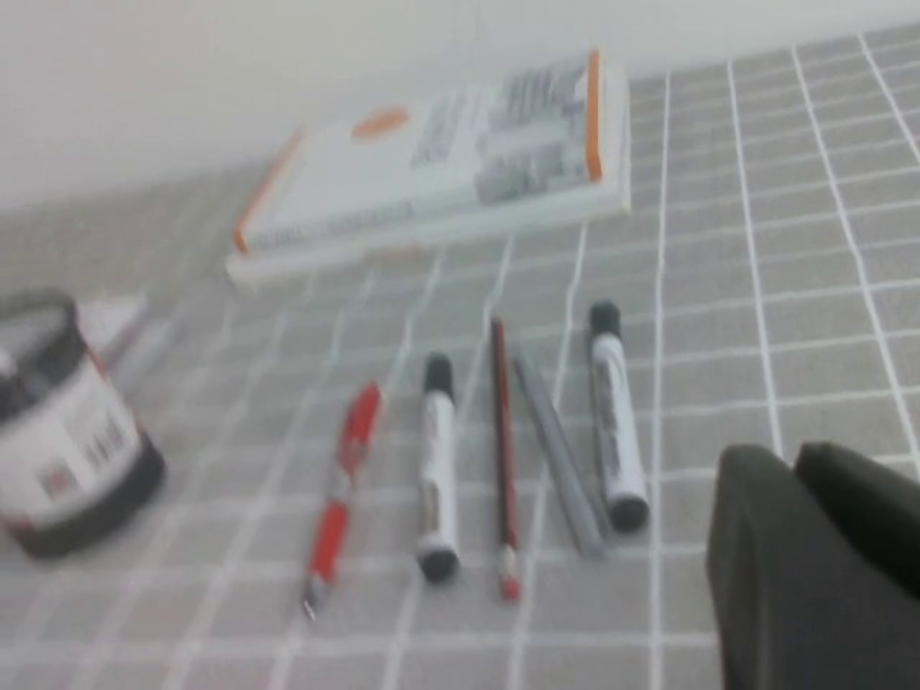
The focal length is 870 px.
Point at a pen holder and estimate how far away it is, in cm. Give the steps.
Pixel: (65, 433)
Opposite edges: (81, 331), (81, 544)
Size in the image = 544 − 331 = 213 px
Physical size ≈ 10.6 cm
Depth = focal length × physical size / size in the image = 870 × 10.6 / 213 = 43.3 cm
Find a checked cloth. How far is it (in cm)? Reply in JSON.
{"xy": [805, 318], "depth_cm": 41.4}
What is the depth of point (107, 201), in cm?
90.8
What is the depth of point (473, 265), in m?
0.56
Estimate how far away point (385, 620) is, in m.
0.34
